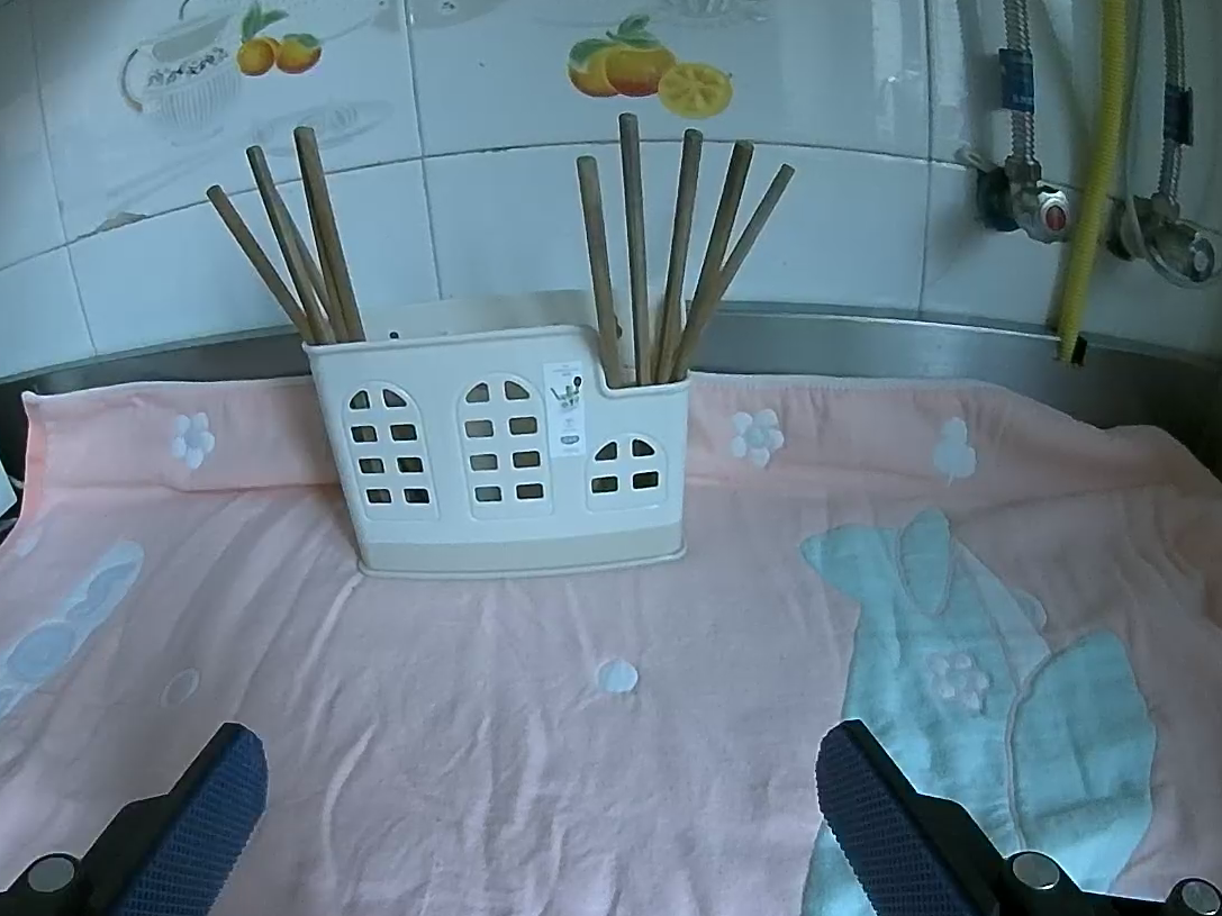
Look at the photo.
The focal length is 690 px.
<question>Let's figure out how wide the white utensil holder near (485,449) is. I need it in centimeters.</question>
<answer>18.8 cm, roughly.</answer>
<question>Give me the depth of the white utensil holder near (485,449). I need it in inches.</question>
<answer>It's 13.8 in away.</answer>
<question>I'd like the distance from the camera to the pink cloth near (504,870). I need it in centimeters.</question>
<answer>About 23.9 cm from the camera.</answer>
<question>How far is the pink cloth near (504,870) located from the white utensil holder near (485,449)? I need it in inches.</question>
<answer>Roughly 8.0 in in a straight line.</answer>
